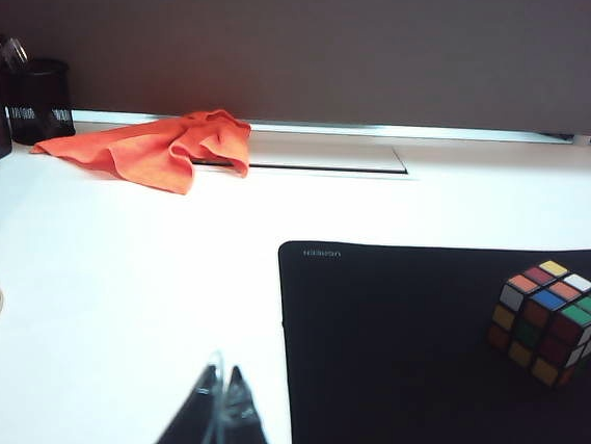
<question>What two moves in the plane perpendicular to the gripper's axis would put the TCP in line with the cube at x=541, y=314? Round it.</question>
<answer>right: 19 cm; down: 14 cm</answer>
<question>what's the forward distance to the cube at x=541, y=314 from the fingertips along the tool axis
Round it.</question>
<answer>18 cm</answer>
